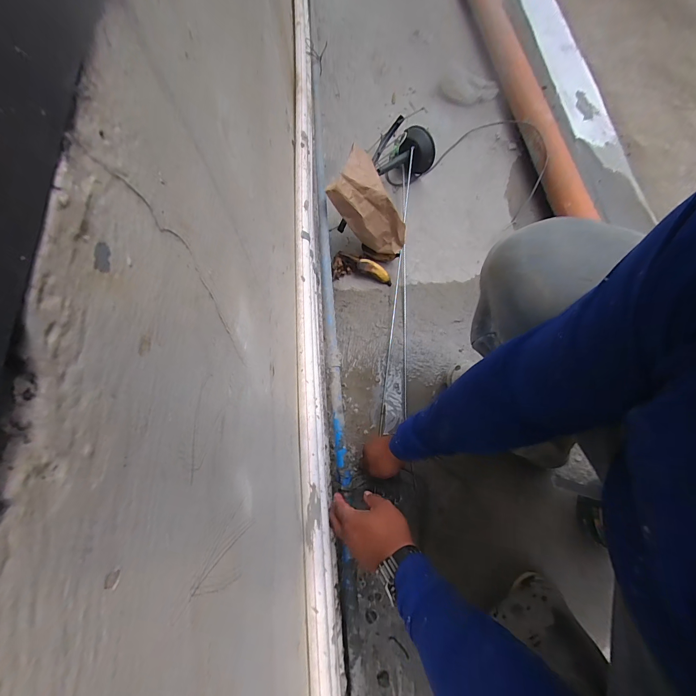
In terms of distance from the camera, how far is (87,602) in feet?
0.235

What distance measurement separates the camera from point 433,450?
0.495 m

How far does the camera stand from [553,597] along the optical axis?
545 millimetres

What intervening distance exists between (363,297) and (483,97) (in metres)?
0.883

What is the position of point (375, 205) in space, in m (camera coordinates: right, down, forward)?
(0.060, -0.311, 0.705)

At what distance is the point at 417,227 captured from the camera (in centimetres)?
88.3

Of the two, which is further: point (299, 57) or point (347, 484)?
point (299, 57)

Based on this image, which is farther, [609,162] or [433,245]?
[609,162]

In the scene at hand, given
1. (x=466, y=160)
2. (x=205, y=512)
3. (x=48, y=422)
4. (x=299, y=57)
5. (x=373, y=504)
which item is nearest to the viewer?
(x=48, y=422)

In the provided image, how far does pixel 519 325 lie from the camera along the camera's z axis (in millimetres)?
391

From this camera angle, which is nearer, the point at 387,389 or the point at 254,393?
the point at 254,393

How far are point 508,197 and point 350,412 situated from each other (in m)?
0.743

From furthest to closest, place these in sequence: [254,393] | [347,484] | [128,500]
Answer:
[347,484] → [254,393] → [128,500]

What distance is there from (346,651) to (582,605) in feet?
1.505

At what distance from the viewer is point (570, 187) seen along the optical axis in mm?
911

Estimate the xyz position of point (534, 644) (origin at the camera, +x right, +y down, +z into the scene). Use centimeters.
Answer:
(27.7, 44.1, 48.0)

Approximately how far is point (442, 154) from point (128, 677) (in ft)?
3.863

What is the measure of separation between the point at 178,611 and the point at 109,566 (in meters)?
0.052

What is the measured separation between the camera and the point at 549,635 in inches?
18.59

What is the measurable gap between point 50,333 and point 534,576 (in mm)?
786

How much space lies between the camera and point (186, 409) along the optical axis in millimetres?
131

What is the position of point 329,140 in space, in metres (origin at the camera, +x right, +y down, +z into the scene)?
(-0.050, -0.568, 0.882)

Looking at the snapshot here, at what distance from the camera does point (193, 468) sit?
0.131m
